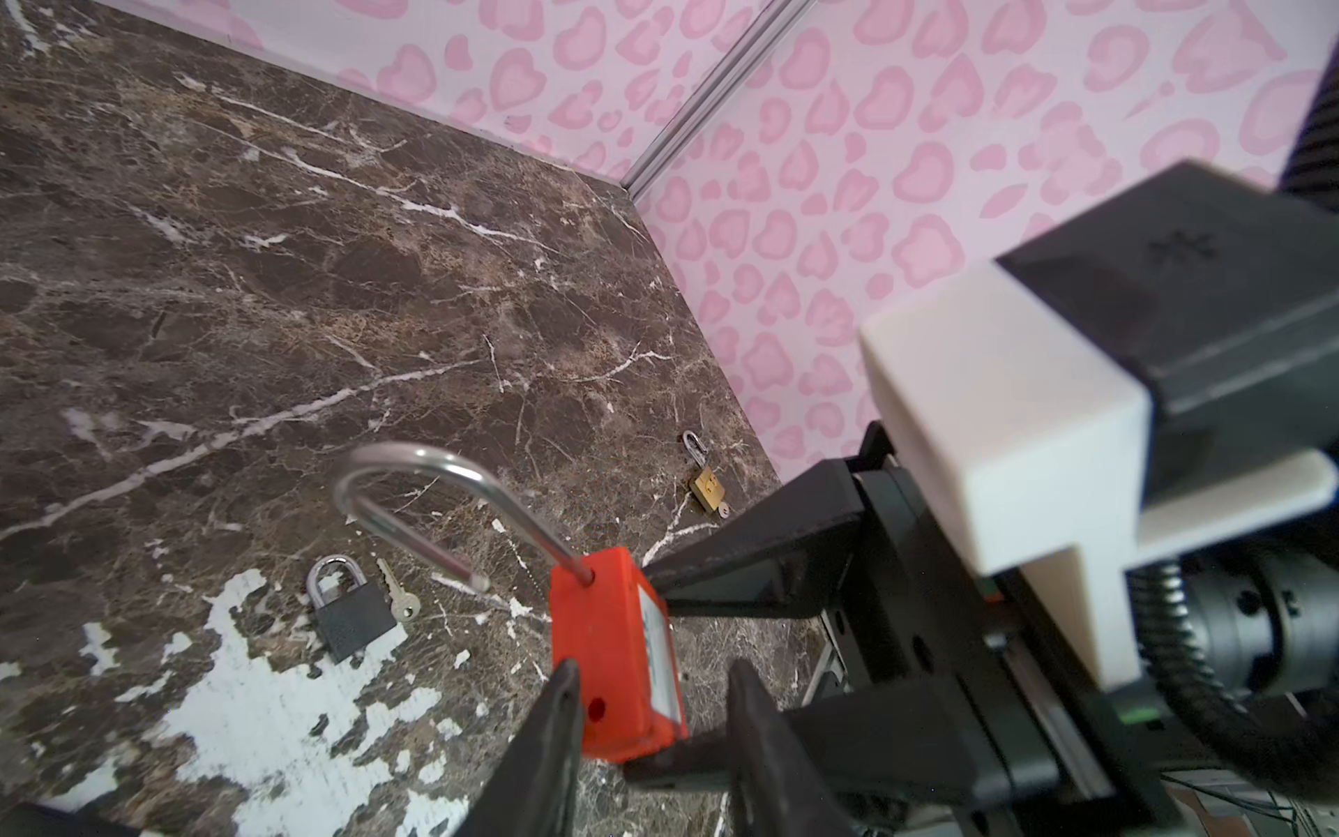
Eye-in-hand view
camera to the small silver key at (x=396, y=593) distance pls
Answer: 11.0in
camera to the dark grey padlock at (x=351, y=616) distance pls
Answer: 9.8in
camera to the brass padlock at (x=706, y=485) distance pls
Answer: 21.2in
